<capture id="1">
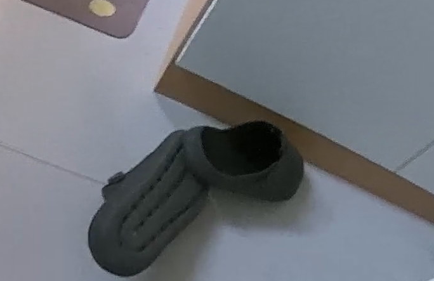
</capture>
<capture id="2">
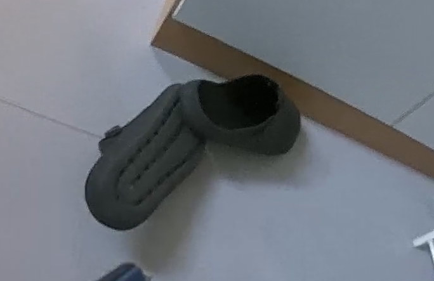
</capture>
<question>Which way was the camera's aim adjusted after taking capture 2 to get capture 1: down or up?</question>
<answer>up</answer>
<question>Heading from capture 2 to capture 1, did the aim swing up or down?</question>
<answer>up</answer>
